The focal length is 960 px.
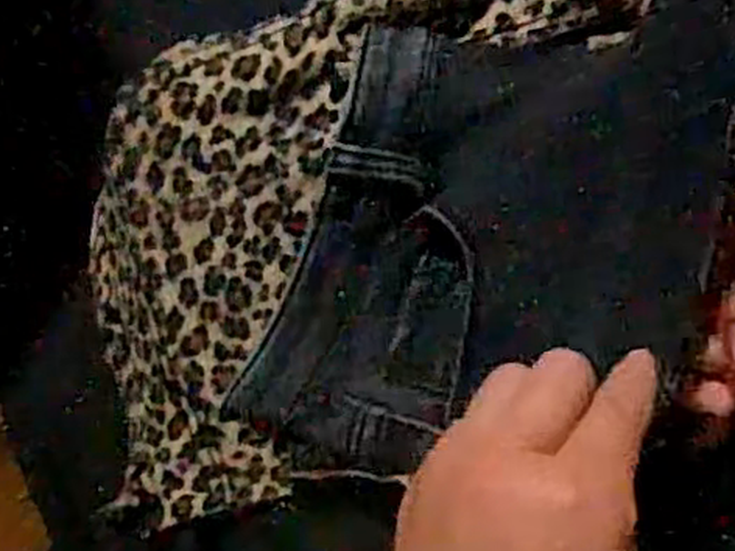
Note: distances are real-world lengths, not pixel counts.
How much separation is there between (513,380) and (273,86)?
0.606 ft

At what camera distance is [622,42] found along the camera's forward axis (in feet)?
1.307

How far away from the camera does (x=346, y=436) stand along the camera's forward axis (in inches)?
15.98

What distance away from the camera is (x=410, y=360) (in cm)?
39.9

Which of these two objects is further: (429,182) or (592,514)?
(429,182)

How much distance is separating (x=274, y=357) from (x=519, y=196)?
0.124m

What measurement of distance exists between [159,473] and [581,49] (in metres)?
0.260

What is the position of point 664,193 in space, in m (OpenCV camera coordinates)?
(0.113, -0.031, 0.377)

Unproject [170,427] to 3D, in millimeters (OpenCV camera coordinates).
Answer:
(-89, 69, 430)

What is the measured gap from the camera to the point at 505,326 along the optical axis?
0.383m

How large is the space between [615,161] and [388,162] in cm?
9.0

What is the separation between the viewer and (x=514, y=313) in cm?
38.3

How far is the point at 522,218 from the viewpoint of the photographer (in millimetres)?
391

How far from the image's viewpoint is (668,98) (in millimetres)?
386

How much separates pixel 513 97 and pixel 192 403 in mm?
192

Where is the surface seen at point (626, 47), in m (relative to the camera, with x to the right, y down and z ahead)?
(0.105, -0.092, 0.398)

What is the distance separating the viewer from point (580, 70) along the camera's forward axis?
0.401m

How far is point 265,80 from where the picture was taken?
42.6cm

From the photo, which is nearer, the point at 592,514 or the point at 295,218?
the point at 592,514

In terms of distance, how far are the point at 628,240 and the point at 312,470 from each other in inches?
6.32

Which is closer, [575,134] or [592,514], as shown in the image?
[592,514]
